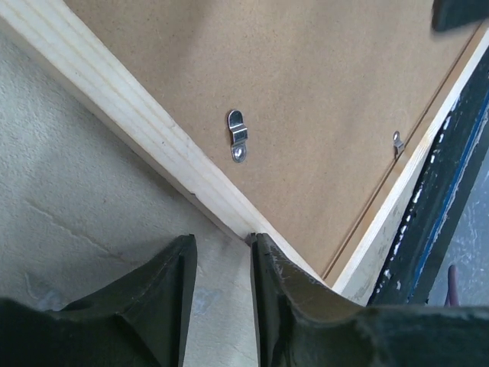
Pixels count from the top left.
Prompt: Please say if the thin brown backing board at (329, 69) is on the left or right of the tool.
Response: Right

Prompt: How far away along the pointing direction is the thin brown backing board at (329, 69) from the gripper fingertips? A rough figure will do.
Response: Approximately 8 cm

